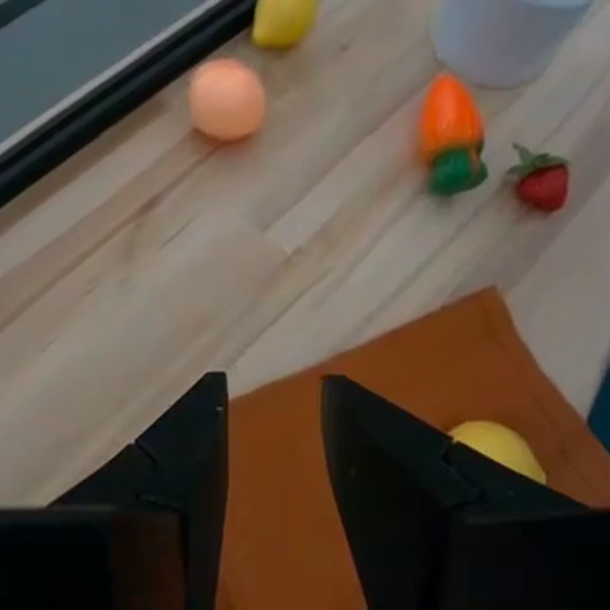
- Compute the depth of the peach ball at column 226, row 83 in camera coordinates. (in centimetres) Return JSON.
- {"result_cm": 35.4}
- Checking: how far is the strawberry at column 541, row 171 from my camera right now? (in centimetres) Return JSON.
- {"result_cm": 36.9}
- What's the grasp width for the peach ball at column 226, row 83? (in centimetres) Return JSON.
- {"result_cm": 5.0}
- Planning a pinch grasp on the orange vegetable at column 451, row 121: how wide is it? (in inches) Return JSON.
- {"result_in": 1.6}
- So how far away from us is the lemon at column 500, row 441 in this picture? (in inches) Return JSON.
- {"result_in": 11.5}
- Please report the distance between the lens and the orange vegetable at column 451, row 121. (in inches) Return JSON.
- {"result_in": 14.4}
